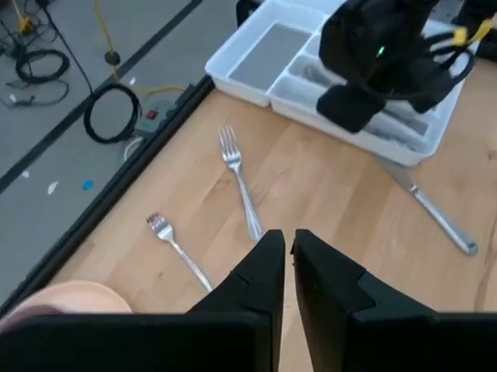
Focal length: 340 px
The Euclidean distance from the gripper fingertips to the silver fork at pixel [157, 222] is 39.9 centimetres.
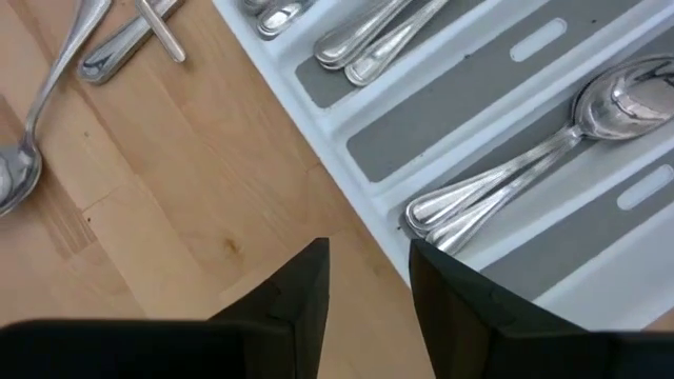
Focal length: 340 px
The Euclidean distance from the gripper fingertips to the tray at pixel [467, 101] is 15.2 centimetres.
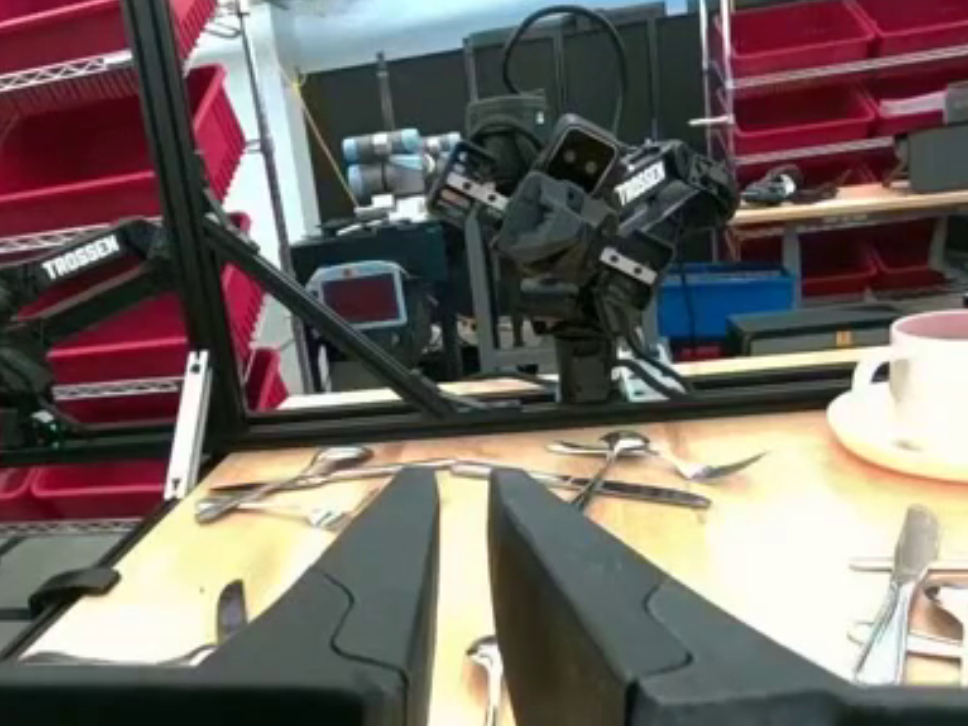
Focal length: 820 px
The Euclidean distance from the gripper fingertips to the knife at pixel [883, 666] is 36.5 centimetres.
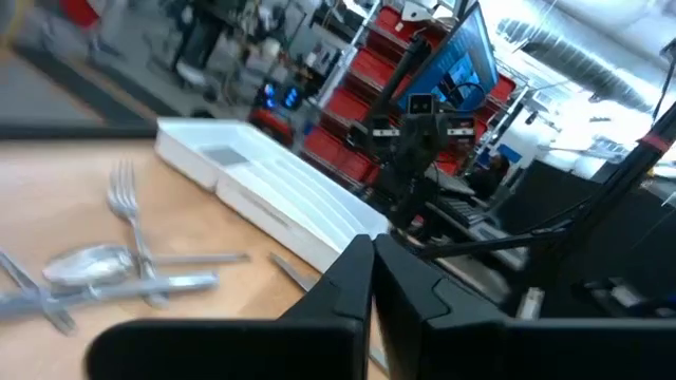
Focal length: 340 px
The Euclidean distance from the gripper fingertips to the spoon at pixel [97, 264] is 27.8 centimetres.
